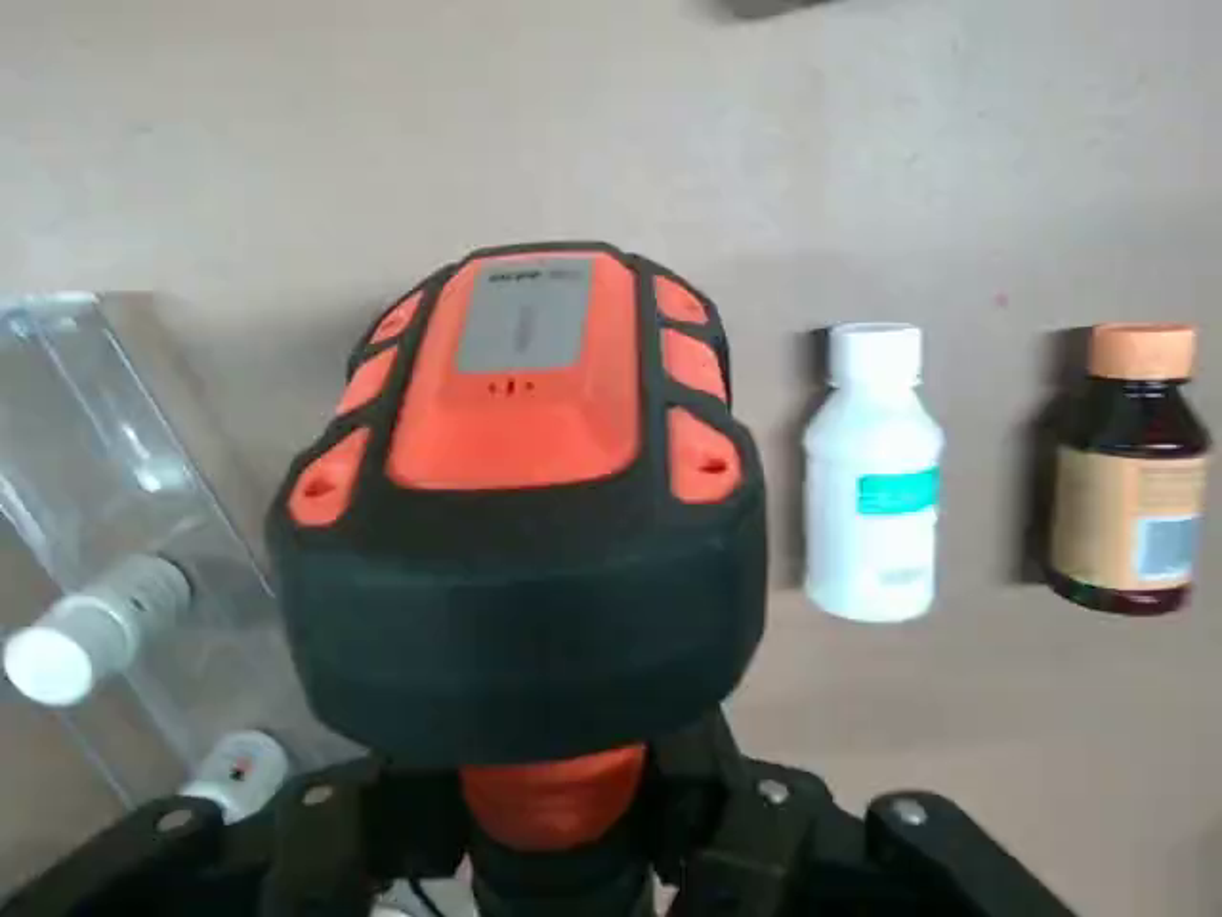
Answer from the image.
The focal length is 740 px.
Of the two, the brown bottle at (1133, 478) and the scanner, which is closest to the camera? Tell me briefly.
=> The scanner is closer.
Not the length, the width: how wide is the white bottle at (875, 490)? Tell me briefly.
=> That'd be about 42 millimetres.
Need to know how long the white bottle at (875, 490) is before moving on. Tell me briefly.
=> I make the white bottle at (875, 490) about 100 millimetres.
